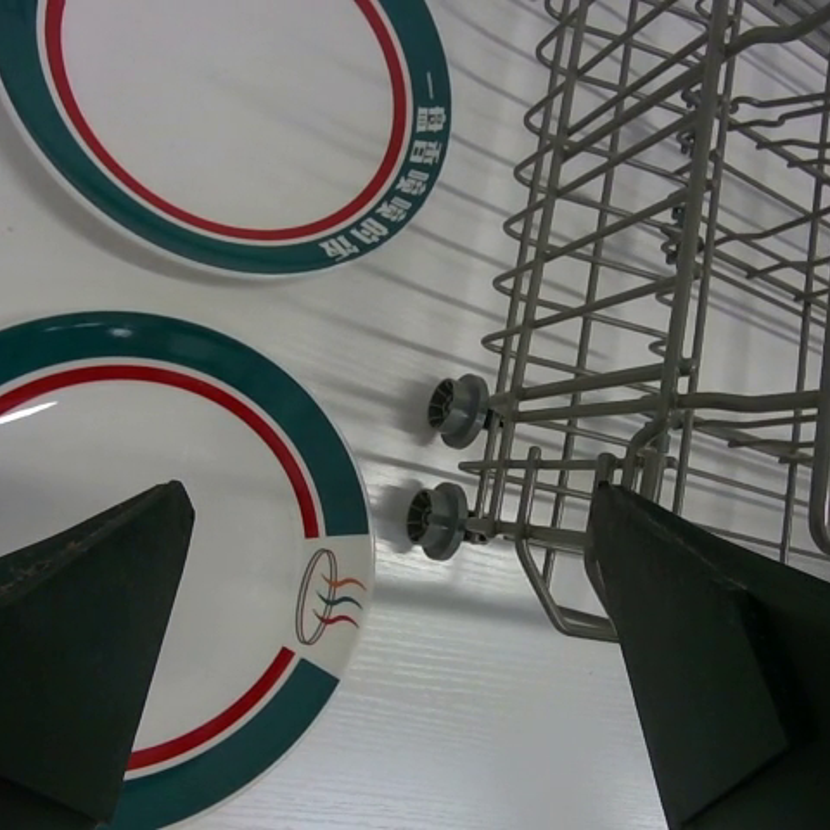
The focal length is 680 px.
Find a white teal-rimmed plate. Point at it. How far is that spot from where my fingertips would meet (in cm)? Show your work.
Where the fingertips would meet: pixel (387, 500), depth ≈ 14.9 cm
White teal-rimmed plate: pixel (251, 137), depth ≈ 30.6 cm
Forward = object depth − fingertip depth = 30.6 − 14.9 = 15.7 cm
Right of the fingertips ≈ -6.9 cm
Down from the fingertips ≈ -14.5 cm
Total distance = √(forward² + right² + down²) = √(15.7² + (-6.9)² + (-14.5)²) = 22.5 cm
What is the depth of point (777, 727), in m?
0.075
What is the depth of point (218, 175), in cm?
29.8
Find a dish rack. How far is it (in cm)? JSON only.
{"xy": [728, 341], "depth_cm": 43.1}
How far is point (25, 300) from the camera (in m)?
0.265
